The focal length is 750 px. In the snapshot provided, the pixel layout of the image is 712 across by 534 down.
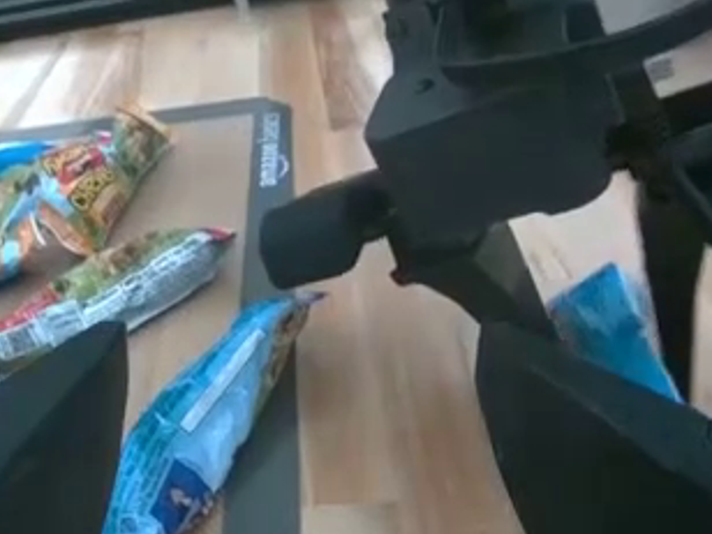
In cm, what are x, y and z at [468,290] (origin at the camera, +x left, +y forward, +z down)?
(-3.4, 24.6, 0.7)

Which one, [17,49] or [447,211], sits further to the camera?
[17,49]

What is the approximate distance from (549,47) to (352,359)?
6.04 inches

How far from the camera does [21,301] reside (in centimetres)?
34.3

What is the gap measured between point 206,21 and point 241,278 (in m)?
0.395

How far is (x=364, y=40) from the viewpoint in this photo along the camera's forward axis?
1.908ft

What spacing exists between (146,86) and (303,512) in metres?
0.395

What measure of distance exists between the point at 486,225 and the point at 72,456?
13.4 centimetres

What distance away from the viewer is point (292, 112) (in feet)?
1.603

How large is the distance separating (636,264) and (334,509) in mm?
173

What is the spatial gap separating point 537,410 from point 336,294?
0.242 metres

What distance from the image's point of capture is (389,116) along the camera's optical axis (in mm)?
190

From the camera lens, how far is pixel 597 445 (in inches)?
3.30

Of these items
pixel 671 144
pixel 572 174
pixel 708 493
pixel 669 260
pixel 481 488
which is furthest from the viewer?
pixel 481 488

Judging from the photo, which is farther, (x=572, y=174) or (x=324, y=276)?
(x=324, y=276)

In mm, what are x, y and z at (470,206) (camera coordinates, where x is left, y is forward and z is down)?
(-27, 191, -15)

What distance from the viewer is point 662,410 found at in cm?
8.4

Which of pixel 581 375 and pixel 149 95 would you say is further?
pixel 149 95

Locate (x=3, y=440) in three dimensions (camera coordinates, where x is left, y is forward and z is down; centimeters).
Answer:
(3.2, 6.5, 1.6)

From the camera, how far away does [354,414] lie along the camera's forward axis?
27.9 centimetres

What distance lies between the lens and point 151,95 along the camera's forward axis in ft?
1.751

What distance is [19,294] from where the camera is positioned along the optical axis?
34.8cm

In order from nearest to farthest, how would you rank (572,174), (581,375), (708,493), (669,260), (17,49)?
(708,493), (581,375), (572,174), (669,260), (17,49)
